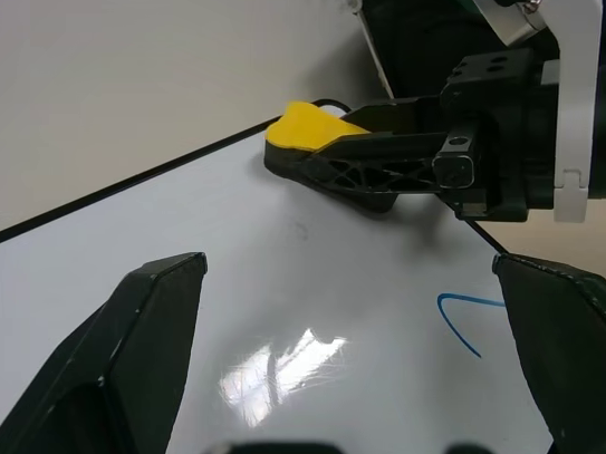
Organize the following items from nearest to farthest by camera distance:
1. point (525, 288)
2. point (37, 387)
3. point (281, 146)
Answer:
1. point (37, 387)
2. point (525, 288)
3. point (281, 146)

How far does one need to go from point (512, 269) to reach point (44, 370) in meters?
0.092

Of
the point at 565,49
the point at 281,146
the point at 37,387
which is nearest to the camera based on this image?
the point at 37,387

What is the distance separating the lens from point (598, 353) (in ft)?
0.222

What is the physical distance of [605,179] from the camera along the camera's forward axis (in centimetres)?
13.8

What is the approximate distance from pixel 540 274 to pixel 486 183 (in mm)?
76

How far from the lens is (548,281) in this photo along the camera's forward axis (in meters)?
0.082

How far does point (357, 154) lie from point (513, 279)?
0.309 ft

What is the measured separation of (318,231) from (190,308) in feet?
0.376

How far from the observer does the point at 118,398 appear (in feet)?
0.204

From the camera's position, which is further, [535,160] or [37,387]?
[535,160]

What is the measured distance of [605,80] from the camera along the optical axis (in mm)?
131

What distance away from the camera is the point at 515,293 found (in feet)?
0.313

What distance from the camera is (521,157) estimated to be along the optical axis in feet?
0.492

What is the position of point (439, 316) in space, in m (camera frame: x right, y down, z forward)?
(0.059, 0.039, 0.189)

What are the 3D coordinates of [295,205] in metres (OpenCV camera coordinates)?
(-0.004, -0.010, 0.208)

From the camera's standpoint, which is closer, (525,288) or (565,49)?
(525,288)

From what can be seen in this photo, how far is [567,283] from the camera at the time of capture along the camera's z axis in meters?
0.075

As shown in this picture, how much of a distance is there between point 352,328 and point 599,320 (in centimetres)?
11.6

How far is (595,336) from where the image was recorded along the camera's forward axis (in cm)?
6.8

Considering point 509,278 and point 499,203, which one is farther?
point 499,203

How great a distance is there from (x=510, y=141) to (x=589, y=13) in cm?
4.3

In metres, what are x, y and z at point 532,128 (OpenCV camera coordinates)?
(0.077, -0.033, 0.145)
